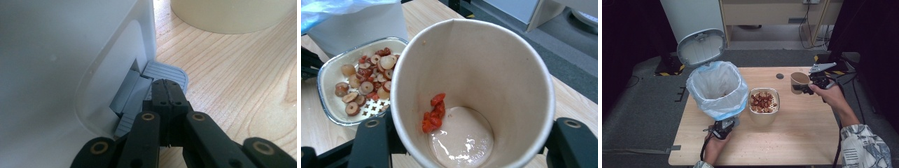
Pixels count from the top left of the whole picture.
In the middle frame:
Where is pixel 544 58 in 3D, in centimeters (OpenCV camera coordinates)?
(79.8, -20.8, 126.5)

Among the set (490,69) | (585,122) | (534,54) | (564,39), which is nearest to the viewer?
(534,54)

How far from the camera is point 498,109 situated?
144mm

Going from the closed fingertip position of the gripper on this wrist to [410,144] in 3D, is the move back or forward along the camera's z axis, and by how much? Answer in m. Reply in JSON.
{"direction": "back", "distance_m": 0.053}

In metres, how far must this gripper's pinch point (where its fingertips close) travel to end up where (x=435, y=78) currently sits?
0.036

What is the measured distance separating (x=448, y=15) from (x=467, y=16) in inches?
48.29

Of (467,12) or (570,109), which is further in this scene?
(467,12)

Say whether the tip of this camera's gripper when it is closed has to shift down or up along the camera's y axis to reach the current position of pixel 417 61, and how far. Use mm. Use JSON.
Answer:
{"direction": "up", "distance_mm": 20}

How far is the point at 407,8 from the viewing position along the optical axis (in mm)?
583

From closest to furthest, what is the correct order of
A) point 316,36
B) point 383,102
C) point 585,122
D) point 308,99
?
point 383,102 → point 316,36 → point 585,122 → point 308,99

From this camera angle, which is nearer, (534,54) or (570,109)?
(534,54)

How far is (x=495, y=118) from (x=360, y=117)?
0.173m

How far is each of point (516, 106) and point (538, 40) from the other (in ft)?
5.180

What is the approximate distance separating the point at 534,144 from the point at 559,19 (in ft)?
6.748

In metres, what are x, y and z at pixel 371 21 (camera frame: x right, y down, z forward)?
(-0.142, -0.115, 0.277)

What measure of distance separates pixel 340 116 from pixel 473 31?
0.625 ft

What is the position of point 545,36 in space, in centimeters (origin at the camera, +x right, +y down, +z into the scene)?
(91.8, -45.1, 144.3)

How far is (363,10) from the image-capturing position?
25.3 cm

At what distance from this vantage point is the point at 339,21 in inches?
9.73

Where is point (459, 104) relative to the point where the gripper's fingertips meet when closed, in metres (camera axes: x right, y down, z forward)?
(0.004, 0.018, 0.068)

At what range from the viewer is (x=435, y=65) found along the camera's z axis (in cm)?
12.3

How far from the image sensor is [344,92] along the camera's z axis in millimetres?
220

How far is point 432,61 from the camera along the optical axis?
4.43 inches

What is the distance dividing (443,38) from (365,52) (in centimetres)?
20.5

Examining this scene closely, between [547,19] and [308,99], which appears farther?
[547,19]

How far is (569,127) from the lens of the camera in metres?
0.063

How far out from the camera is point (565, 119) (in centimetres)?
6.8
